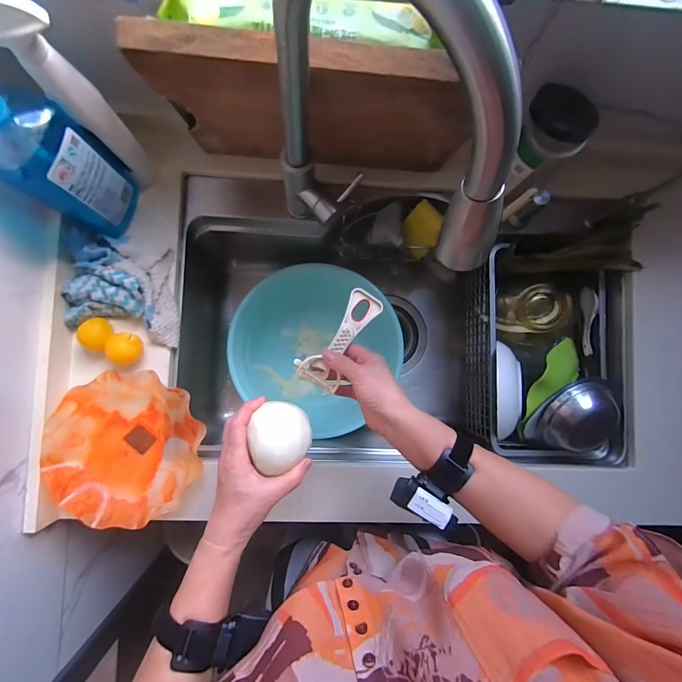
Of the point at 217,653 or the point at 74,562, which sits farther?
the point at 74,562

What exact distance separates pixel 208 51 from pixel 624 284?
0.710 m

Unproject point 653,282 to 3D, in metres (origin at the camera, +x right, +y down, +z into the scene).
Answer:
(0.592, -0.110, 0.653)

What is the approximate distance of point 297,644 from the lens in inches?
10.39

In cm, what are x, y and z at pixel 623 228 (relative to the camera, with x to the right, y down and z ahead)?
(49.3, -19.6, 60.1)

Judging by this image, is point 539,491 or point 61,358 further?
point 61,358

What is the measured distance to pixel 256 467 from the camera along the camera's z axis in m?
0.380

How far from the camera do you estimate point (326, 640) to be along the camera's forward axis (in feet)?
0.893

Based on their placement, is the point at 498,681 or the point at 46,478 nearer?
the point at 498,681

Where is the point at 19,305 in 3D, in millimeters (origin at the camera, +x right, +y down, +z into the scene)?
(-436, -48, 462)

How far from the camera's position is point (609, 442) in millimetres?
611

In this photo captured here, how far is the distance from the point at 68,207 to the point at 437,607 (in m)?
0.640

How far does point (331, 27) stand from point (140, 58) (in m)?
0.182

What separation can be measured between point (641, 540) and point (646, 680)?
0.342 ft

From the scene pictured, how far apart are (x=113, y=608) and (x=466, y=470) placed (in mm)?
744

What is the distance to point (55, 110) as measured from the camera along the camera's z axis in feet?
1.231

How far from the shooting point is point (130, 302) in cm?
49.2

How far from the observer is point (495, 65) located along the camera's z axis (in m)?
0.182

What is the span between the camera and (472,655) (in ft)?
0.760

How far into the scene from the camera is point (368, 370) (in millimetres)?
409

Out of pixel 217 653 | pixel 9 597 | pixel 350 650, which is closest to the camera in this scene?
pixel 350 650

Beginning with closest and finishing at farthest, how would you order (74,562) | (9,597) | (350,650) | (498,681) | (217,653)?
(498,681) → (350,650) → (217,653) → (9,597) → (74,562)

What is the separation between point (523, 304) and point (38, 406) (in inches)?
29.69
